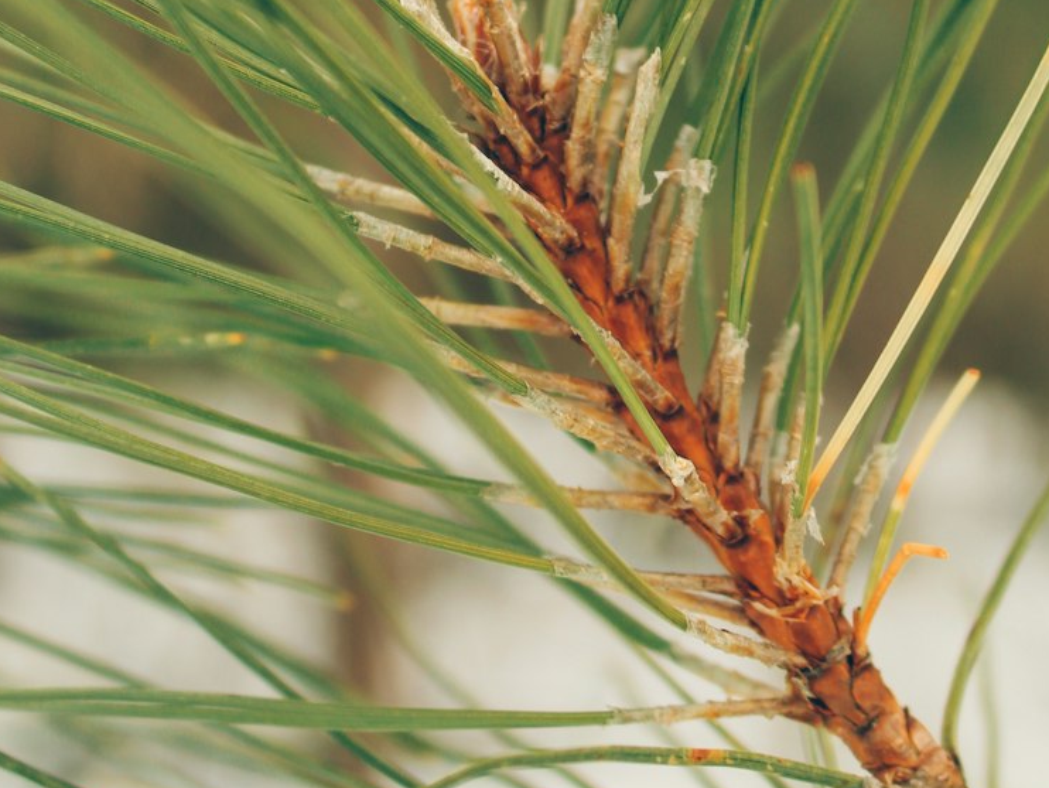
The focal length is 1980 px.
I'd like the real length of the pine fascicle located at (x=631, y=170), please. 0.013 metres.
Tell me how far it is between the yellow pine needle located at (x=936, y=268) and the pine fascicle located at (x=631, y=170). 0.017 metres.
